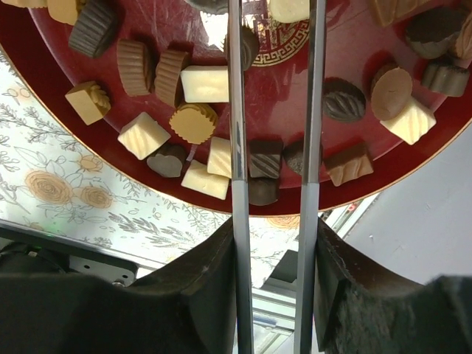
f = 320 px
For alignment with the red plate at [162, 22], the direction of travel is left.
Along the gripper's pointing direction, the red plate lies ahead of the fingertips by 4.6 inches.
